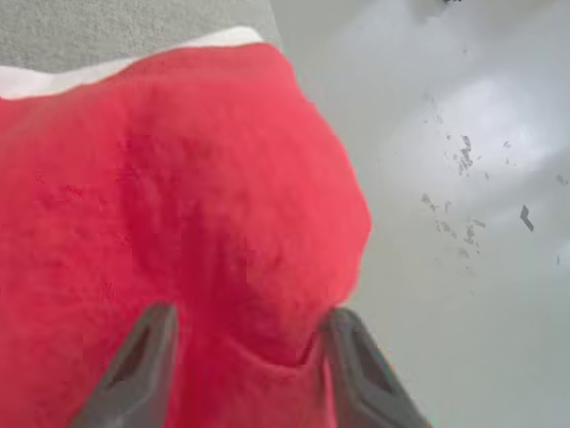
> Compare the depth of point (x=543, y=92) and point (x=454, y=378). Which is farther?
point (x=543, y=92)
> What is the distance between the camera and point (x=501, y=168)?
about 121.4 cm
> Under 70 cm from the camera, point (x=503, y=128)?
no
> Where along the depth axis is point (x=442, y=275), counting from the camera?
about 94.4 cm
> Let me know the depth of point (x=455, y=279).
about 97.0 cm
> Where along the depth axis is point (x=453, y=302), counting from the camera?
about 93.6 cm
